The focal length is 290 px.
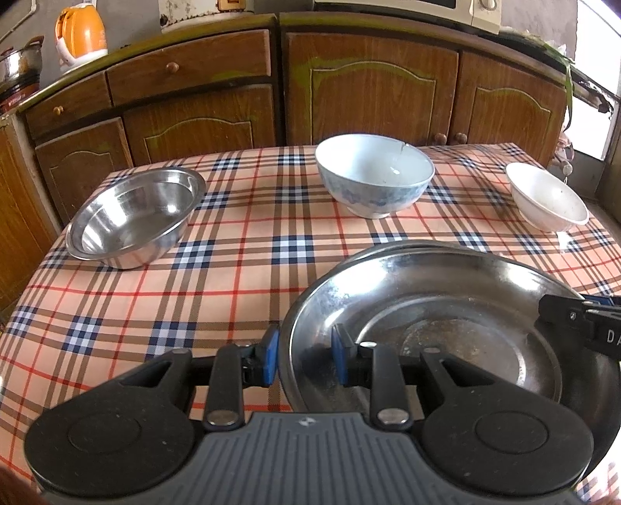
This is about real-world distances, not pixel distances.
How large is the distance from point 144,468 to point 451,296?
215 millimetres

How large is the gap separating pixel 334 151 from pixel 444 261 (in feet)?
0.619

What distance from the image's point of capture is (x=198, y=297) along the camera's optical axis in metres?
0.238

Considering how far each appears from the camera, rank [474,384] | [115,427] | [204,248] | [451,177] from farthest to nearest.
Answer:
[451,177]
[204,248]
[474,384]
[115,427]

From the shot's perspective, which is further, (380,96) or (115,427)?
(380,96)

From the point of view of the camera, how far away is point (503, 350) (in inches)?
6.52

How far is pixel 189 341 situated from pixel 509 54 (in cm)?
79.6

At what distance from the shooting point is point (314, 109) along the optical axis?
546 millimetres

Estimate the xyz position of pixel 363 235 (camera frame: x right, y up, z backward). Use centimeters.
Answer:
(5.6, 3.0, -29.5)

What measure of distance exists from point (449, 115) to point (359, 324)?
0.591 meters

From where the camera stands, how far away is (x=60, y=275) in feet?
0.804

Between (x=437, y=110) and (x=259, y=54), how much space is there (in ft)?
1.299

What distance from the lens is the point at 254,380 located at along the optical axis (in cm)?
10.2

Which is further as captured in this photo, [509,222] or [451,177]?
[451,177]

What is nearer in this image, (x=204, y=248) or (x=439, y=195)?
(x=204, y=248)

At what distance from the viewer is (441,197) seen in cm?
35.4

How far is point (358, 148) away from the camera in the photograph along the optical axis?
33.5cm

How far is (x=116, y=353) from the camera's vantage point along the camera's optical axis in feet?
0.635

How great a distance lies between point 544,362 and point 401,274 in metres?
0.131

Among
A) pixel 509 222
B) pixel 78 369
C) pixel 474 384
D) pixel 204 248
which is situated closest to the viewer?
pixel 474 384

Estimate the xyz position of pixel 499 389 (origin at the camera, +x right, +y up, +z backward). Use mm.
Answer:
(52, -34, -62)

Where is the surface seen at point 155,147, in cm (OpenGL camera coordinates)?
(-37.1, 28.3, -58.4)

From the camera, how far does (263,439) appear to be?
0.173ft
